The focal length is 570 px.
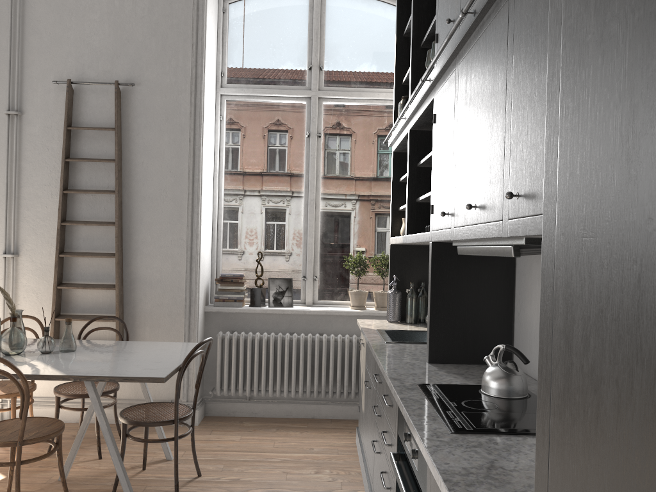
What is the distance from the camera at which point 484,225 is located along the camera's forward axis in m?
1.84

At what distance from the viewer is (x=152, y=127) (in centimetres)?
466

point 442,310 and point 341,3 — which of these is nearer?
point 442,310

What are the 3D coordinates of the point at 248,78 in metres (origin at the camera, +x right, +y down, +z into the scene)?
(-0.73, -1.57, 5.18)

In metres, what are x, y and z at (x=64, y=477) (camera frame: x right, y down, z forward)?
(-1.51, 1.29, 3.24)

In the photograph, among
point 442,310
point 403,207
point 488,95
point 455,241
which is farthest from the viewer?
point 403,207

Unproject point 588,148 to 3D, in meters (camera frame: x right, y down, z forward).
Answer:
(0.32, -0.13, 0.71)

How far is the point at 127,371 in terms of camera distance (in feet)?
10.2

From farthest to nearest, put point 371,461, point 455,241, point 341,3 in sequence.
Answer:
point 341,3 → point 371,461 → point 455,241

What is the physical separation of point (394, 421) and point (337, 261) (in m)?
2.89

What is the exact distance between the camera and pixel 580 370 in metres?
0.71

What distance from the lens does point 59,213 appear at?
4.55 metres

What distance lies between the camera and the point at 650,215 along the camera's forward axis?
57cm

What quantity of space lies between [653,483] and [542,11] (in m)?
1.19

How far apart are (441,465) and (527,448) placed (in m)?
0.30

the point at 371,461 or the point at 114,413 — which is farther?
the point at 114,413

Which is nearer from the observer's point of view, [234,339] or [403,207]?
[403,207]

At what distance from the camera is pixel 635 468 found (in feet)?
1.91

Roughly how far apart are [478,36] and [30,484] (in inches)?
138

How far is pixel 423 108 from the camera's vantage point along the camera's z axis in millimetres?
3019

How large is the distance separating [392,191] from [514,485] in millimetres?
3155

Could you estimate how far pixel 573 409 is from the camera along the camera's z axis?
726 millimetres

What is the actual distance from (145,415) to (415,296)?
1991 millimetres
